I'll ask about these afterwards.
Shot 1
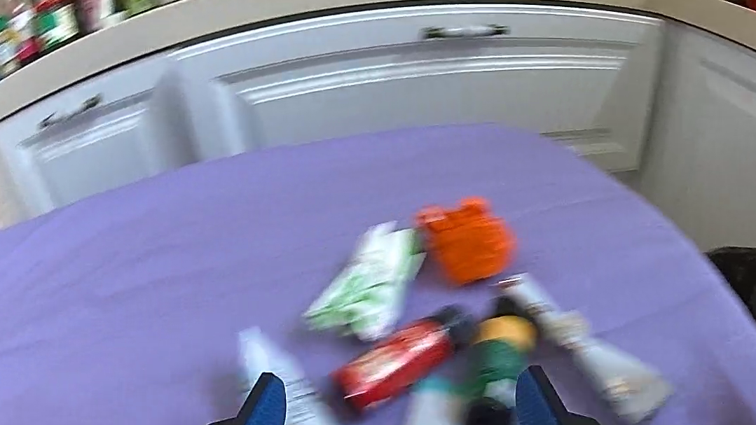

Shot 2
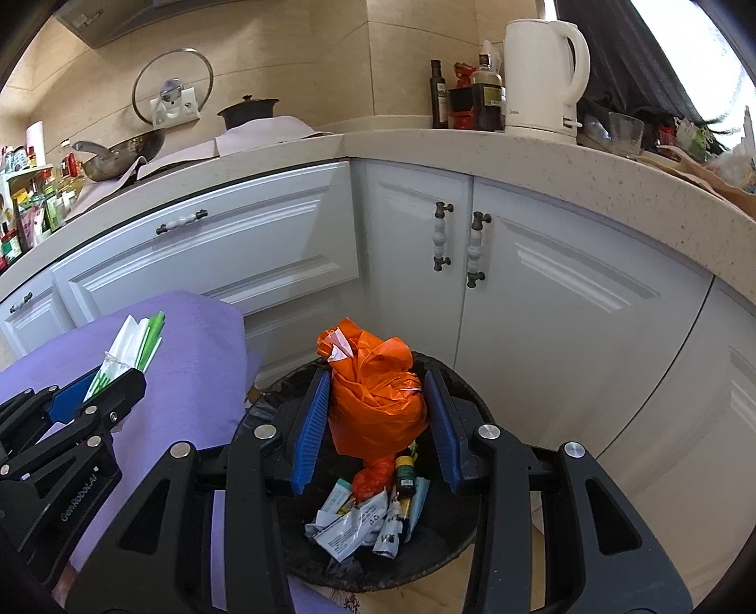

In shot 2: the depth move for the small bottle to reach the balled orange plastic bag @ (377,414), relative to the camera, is closer
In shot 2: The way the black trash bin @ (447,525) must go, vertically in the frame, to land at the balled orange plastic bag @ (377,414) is up.
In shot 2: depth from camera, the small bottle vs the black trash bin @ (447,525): farther
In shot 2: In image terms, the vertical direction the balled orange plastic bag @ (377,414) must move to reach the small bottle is up.
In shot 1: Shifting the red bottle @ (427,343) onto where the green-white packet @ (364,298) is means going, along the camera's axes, 2.9 centimetres to the left, 1.8 centimetres up and 1.9 centimetres forward.
